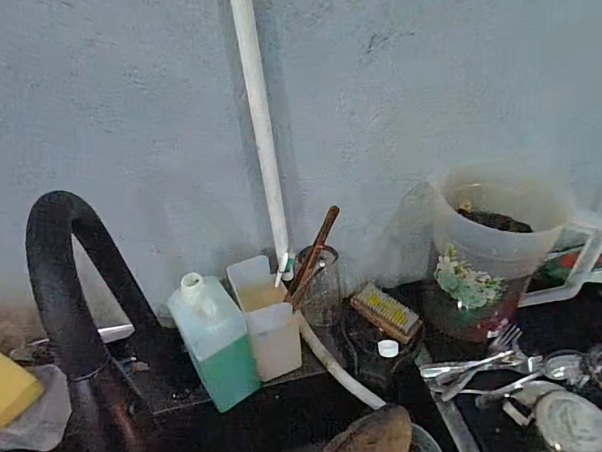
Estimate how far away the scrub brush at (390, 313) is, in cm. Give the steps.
Edges: (355, 292), (415, 334)
Actual span across the line of sight: about 11.2 cm
Apparent span = sqrt((415 - 355)^2 + (334 - 292)^2) = 73 px
Focal length: about 400 px
Distance from the camera = focal length * actual span / apparent span = 400 * 11.2 / 73 = 61.4 cm
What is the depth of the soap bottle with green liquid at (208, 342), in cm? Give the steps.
Edges: (188, 273), (244, 399)
Actual span across the line of sight: about 18.1 cm
Apparent span = sqrt((244 - 188)^2 + (399 - 273)^2) = 138 px
Distance from the camera = focal length * actual span / apparent span = 400 * 18.1 / 138 = 52.5 cm
